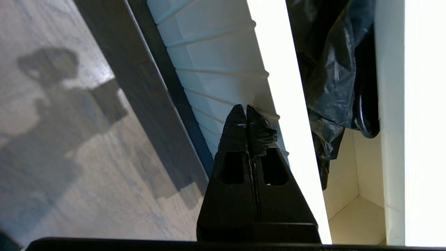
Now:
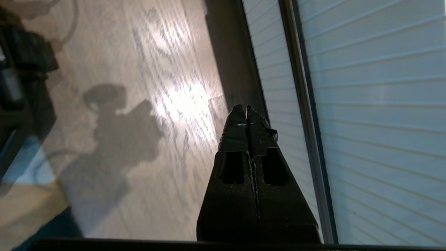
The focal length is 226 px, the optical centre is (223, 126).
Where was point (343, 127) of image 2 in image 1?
hidden
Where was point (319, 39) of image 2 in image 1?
out of view
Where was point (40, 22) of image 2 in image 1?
out of view
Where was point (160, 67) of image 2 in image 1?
[60, 30]
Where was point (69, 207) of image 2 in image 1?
out of view
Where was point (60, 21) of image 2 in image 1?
out of view
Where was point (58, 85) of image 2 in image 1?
out of view
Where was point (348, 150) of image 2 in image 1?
hidden
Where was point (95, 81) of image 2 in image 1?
out of view
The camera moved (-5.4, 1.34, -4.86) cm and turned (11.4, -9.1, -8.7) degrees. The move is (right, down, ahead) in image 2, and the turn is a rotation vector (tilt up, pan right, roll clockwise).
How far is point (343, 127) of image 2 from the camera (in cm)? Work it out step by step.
Same point in image 1: hidden, so can't triangulate
Depth by eye: about 27.2 cm
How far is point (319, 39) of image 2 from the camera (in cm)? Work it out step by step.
Same point in image 1: out of view, so can't triangulate
Depth by eye: about 26.6 cm
